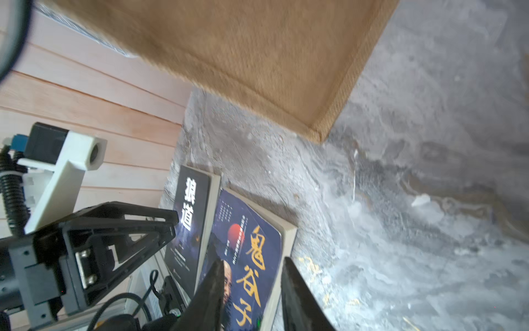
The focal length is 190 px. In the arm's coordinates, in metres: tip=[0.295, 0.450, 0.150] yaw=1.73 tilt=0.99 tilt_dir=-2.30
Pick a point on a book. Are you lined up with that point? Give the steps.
Book: at (199, 184)
Where the gripper would land if lowered straight down: (346, 242)
Gap right in the picture ≈ -0.258 m
Gap up in the picture ≈ 0.076 m
Picture right, in the arm's axes = (cos(yaw), sin(yaw)) = (cos(1.73), sin(1.73)) = (-0.159, 0.987)
Picture up, in the arm's axes = (-sin(yaw), cos(yaw)) = (-0.987, -0.159)
Move = gap right * picture right + gap up * picture up = -0.258 * (-0.159, 0.987) + 0.076 * (-0.987, -0.159) = (-0.034, -0.267) m
Goal = tip + move = (0.295, 0.450) + (-0.034, -0.267) = (0.261, 0.183) m
Distance to move = sqrt((-0.034)^2 + (-0.267)^2) = 0.269 m
Lined up (within 0.02 m)? 0.269 >= 0.02, so no
